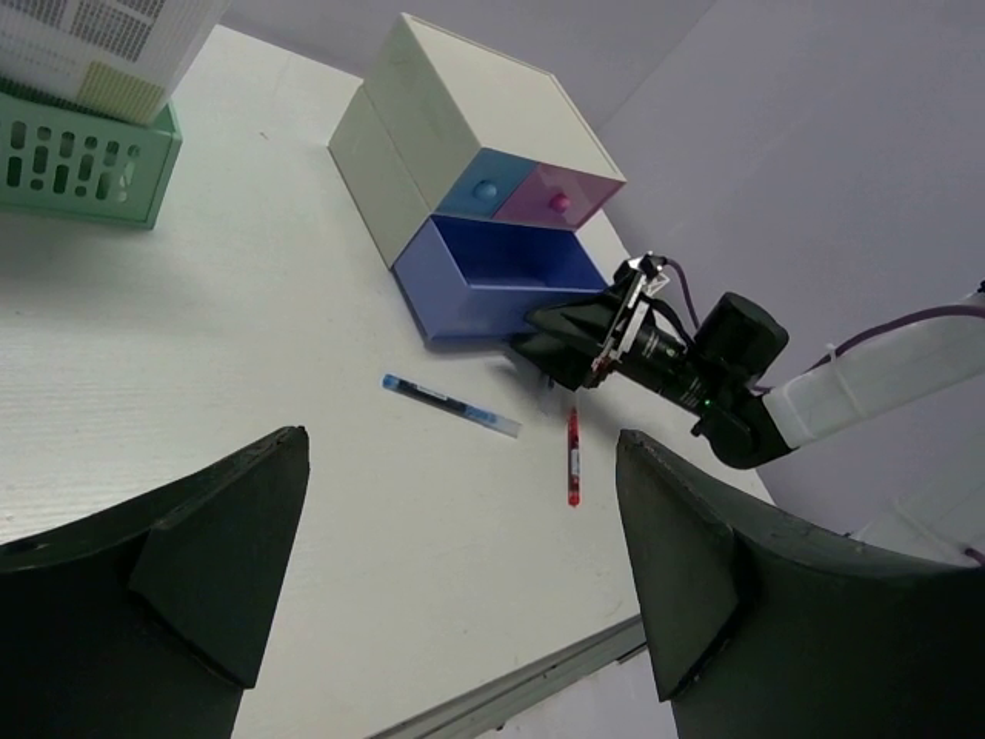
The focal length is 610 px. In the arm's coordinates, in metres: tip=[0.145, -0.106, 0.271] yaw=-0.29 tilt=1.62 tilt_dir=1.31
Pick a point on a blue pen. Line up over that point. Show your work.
Blue pen: at (408, 388)
Going straight down, the gripper lands at: (166, 690)
Error right in the picture ~ 0.110 m
Error up in the picture ~ 0.253 m
Picture right, in the arm's axes = (cos(yaw), sin(yaw)) = (cos(-0.29), sin(-0.29)) = (0.958, -0.286)
Picture up, in the arm's axes = (-sin(yaw), cos(yaw)) = (0.286, 0.958)
Move = error right * picture right + error up * picture up = 0.110 * (0.958, -0.286) + 0.253 * (0.286, 0.958) = (0.178, 0.211) m
Target = tip + move = (0.145, -0.106) + (0.178, 0.211) = (0.323, 0.105) m
Distance to move = sqrt(0.178**2 + 0.211**2) = 0.276 m
Already lined up (within 0.02 m)? 0.276 >= 0.02, so no
